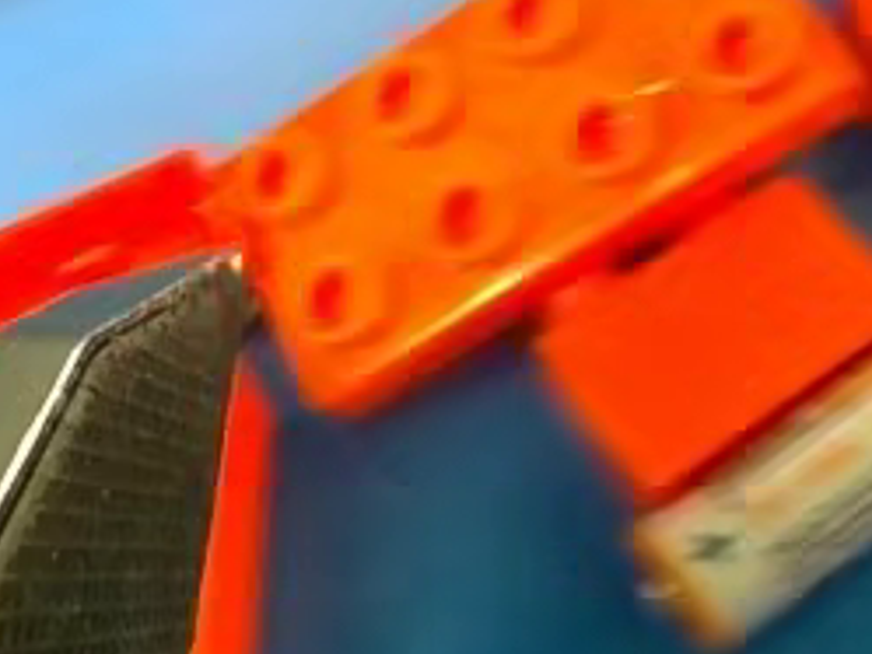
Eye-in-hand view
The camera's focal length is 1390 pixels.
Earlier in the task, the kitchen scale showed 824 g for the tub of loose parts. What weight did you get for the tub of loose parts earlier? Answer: The tub of loose parts weighed 824 g.
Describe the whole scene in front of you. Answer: A bright orange, studded toy-like brick lies diagonally across the upper part of the view, with a plain red-orange block below it on the right and a pale, worn-looking strip beside that block. A dark, ridged gripper finger comes in from the left next to some red pieces. Behind them is a blurry dark blue area, with light blue at the upper left.
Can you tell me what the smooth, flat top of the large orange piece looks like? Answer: The top of the large orange piece isn't smooth; it has rows of raised round studs with hollow centres.
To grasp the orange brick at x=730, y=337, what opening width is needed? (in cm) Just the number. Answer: 2.0
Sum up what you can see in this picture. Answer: A dark, ridged gripper finger is close to an orange studded brick and other red-orange pieces, over a blurry blue background.
